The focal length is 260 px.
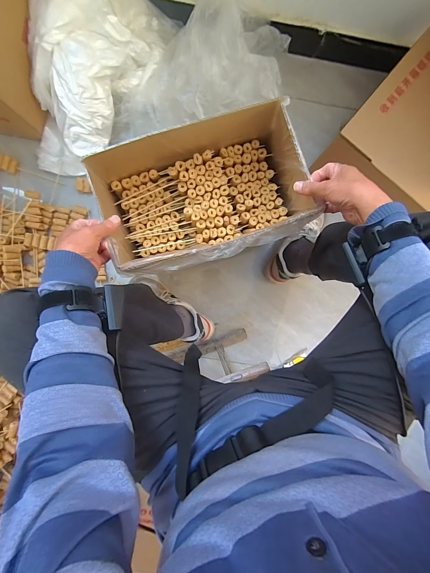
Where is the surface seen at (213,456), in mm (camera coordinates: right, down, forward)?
(-2, 204, 310)

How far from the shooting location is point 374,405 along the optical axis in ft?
1.201

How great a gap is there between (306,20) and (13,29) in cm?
69.4

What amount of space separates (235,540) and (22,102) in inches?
35.37

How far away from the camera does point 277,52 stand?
694 mm

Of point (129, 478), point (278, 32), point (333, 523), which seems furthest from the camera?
point (278, 32)

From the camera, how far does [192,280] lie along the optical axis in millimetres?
807

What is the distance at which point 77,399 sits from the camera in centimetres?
27.4

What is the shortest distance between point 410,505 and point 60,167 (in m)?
0.922

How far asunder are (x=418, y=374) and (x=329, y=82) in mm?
853

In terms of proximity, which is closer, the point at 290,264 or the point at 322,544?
the point at 322,544

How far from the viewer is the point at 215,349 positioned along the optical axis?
29.79 inches

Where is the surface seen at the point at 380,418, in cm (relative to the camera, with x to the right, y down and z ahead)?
(23.4, 18.7, 36.7)

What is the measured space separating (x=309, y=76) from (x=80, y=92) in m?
0.629

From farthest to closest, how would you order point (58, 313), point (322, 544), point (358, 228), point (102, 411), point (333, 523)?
point (358, 228) → point (58, 313) → point (102, 411) → point (333, 523) → point (322, 544)

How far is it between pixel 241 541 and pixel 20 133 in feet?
3.277

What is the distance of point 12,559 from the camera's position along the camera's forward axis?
19.1 centimetres

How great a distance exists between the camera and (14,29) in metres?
0.571

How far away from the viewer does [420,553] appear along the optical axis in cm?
17.7

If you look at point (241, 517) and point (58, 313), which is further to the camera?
point (58, 313)

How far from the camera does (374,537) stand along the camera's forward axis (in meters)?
0.190

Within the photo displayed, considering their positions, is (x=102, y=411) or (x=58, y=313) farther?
(x=58, y=313)

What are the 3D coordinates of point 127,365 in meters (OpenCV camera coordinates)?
(-0.133, 0.119, 0.393)
